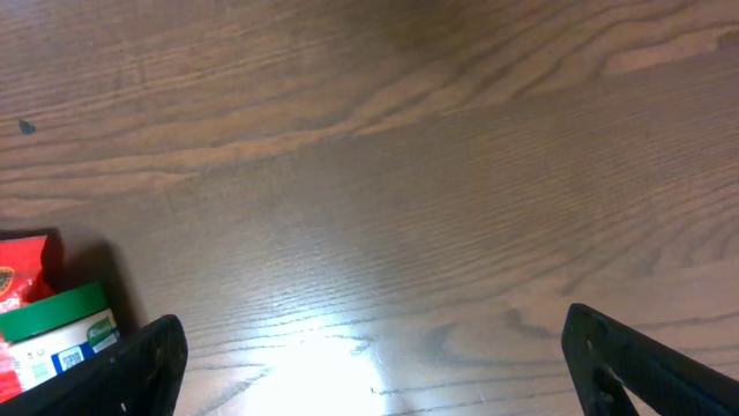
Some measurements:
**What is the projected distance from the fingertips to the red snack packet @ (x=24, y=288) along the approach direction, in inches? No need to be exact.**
approximately 7 in

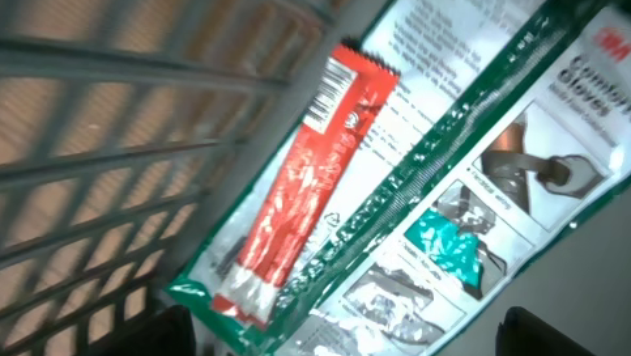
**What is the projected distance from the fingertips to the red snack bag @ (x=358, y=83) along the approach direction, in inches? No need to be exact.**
approximately 5 in

